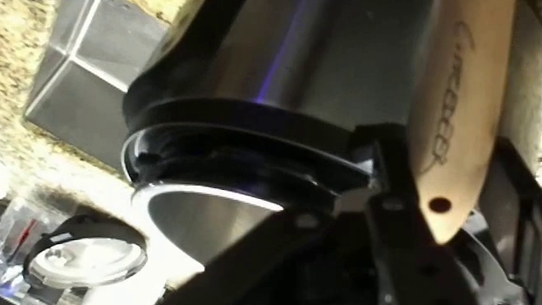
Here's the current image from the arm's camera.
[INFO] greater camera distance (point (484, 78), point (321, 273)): point (484, 78)
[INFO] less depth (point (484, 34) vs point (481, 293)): point (484, 34)
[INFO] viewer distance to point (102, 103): 109.4 centimeters
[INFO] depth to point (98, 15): 93.5 centimeters
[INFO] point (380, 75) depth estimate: 28.4 centimeters
